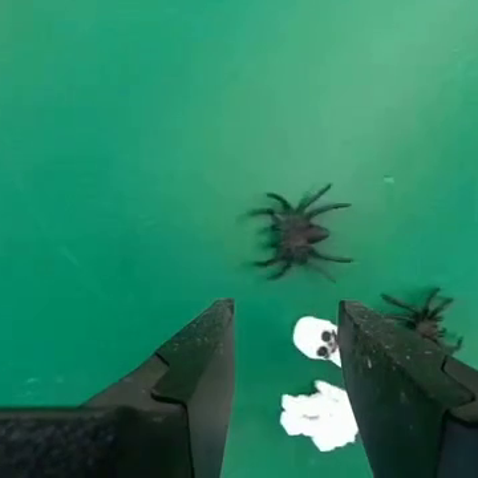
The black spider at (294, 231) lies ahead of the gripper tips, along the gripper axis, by 3.0 cm.
